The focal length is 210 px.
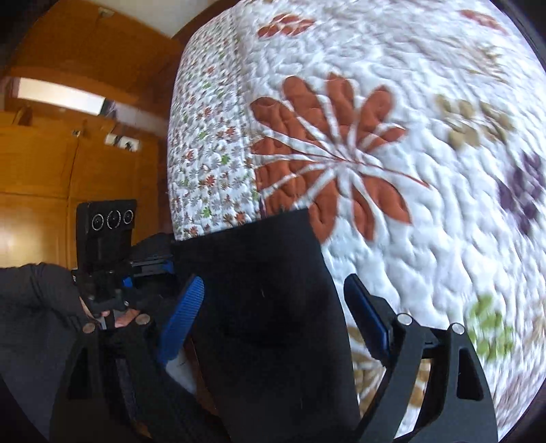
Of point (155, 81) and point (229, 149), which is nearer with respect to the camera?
point (229, 149)

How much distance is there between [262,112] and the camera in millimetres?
205

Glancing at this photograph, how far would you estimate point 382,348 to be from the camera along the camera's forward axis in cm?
6.5

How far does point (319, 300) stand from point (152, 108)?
6.361 ft

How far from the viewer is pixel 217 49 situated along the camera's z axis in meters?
0.27

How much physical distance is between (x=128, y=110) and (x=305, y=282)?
1921 mm

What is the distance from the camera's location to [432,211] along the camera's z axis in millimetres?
129

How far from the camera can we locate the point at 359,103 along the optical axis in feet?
0.52

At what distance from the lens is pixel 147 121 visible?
4.361ft

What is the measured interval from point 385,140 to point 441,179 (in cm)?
5.7

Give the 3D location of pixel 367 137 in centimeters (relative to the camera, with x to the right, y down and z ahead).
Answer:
(7.9, -7.3, 15.4)

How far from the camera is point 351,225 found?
0.16 m

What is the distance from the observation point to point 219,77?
253mm

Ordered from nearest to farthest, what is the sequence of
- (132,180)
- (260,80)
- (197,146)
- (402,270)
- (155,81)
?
(402,270)
(260,80)
(197,146)
(132,180)
(155,81)

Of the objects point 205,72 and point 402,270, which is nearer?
point 402,270

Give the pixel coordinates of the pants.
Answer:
[270,307]

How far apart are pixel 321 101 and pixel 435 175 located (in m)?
0.12

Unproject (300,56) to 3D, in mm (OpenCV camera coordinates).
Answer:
(33, -200, 190)
